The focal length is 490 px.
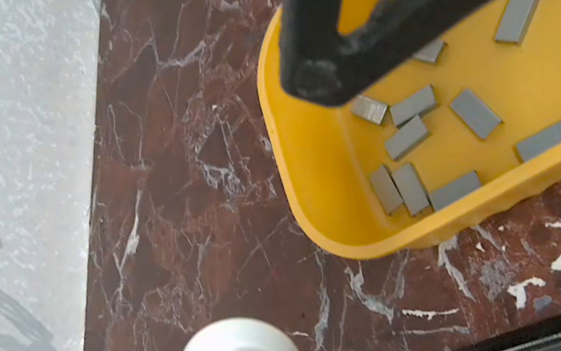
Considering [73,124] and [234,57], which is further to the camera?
[73,124]

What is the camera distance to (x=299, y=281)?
13.44 inches

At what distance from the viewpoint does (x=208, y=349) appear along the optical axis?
96 mm

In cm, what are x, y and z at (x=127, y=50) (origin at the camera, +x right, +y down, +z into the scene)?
(-19.0, -14.3, 58.8)

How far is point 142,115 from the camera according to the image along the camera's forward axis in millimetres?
535

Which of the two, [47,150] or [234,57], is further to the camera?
[47,150]

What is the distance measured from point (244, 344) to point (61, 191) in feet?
1.899

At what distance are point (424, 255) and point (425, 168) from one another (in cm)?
4.7

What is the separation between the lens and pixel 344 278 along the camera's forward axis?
31.7cm

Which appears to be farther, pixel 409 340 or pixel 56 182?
pixel 56 182

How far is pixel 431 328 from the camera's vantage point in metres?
0.273

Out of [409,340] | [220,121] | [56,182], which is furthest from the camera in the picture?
[56,182]

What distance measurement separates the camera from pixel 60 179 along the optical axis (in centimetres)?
60.7

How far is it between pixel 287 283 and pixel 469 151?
14.8 centimetres

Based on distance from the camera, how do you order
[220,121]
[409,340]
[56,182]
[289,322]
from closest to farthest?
[409,340]
[289,322]
[220,121]
[56,182]

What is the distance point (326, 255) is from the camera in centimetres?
33.0

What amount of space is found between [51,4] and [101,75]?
138 mm

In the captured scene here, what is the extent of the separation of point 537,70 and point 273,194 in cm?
18.7

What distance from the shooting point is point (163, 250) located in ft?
1.507

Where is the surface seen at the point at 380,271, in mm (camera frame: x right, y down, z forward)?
(59, 55, 301)

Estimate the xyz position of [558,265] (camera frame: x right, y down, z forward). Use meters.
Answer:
(0.128, 0.040, 0.239)

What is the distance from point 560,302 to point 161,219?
34.1cm

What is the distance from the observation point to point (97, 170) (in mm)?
588
